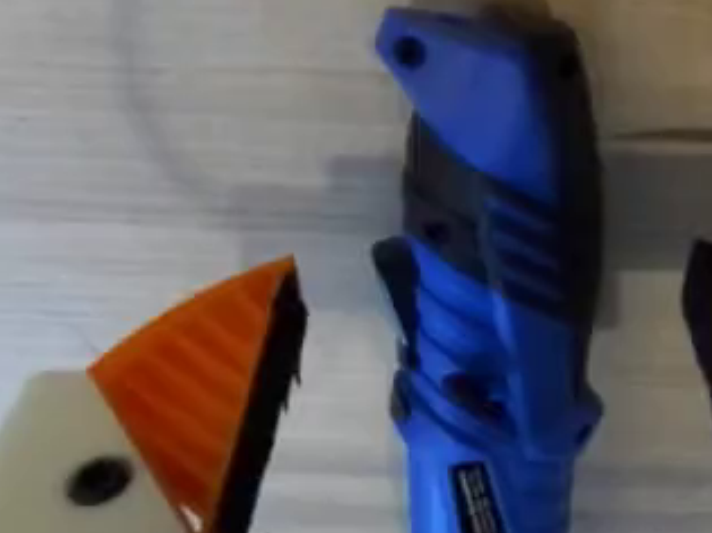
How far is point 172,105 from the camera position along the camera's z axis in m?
0.22

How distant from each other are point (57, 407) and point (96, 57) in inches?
3.66

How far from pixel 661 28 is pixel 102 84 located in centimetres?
13.8

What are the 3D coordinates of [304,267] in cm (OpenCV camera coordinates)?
(-1.4, 0.0, 23.3)

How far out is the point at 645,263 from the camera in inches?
8.52

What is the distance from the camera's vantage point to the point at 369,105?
0.21 meters

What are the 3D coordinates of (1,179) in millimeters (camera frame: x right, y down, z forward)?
(-93, -23, 235)

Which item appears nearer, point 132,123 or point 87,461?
point 87,461

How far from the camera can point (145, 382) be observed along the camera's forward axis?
0.558 feet

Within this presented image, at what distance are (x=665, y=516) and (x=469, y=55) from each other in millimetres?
171

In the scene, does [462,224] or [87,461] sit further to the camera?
[462,224]

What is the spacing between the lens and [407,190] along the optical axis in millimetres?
197

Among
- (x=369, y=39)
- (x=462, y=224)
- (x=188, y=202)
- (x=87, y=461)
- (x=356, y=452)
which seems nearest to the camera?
(x=87, y=461)

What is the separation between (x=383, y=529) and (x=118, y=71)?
16.3cm

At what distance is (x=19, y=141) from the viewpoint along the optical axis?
0.752 ft

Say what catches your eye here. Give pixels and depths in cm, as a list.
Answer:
- screwdriver [489,312]: 18.7 cm

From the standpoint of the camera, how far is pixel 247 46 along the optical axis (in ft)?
0.68

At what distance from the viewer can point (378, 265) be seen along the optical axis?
198mm
